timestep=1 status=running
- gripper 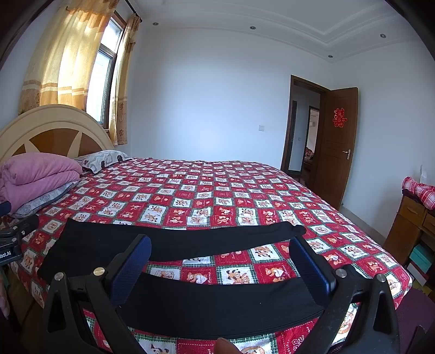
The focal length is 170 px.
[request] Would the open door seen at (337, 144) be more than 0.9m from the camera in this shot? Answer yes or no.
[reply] Yes
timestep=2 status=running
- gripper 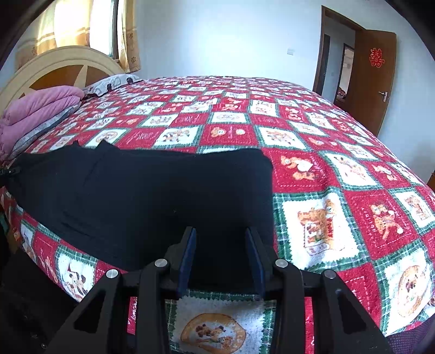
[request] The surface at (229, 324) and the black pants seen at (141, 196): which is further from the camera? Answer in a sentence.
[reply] In terms of distance to the camera, between the surface at (229, 324) and the black pants seen at (141, 196) the larger belongs to the black pants seen at (141, 196).
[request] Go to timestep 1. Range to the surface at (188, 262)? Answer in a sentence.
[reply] The distance from the camera to the surface at (188, 262) is 0.40m.
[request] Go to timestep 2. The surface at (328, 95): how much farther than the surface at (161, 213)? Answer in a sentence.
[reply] The surface at (328, 95) is farther from the camera than the surface at (161, 213) by 2.86m.
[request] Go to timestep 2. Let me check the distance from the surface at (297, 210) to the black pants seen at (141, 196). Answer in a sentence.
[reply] The actual distance between the surface at (297, 210) and the black pants seen at (141, 196) is close to 0.15m.
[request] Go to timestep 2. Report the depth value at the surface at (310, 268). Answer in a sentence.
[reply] The camera's distance to the surface at (310, 268) comes out to 0.11m.
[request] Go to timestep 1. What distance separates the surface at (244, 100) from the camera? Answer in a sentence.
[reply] Seen from the camera, the surface at (244, 100) lies at a depth of 2.27m.
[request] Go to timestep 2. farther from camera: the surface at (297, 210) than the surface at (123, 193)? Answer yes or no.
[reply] Yes
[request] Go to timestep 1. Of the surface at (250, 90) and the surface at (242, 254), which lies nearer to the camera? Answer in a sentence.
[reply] Of the surface at (250, 90) and the surface at (242, 254), the lower depth value goes to the surface at (242, 254).
